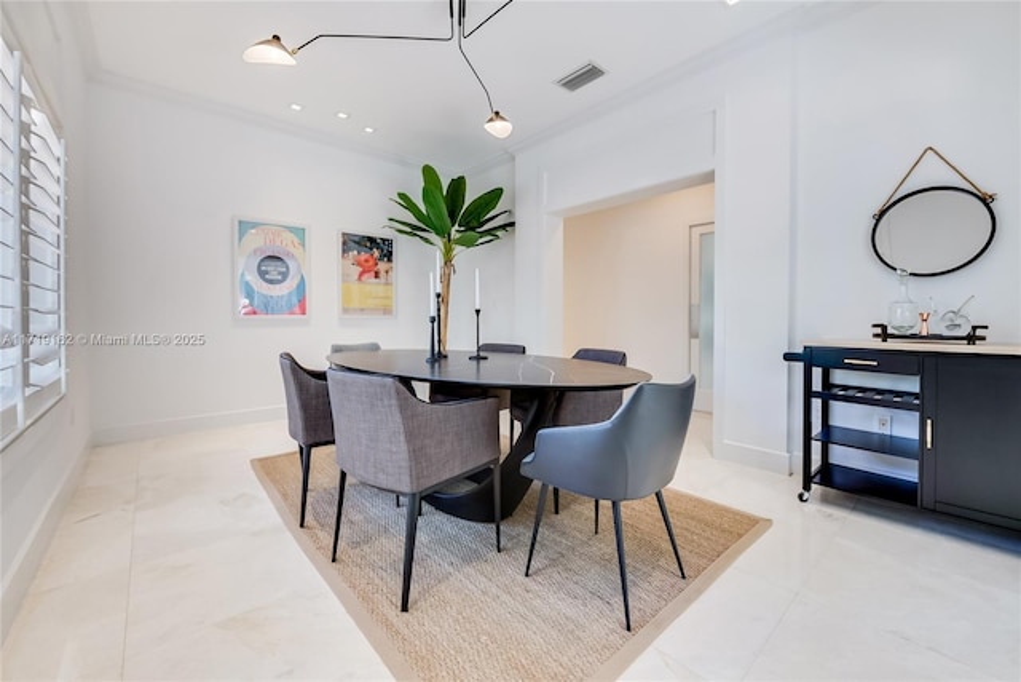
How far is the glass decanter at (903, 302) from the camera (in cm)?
230.9
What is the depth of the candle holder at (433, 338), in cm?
236.1
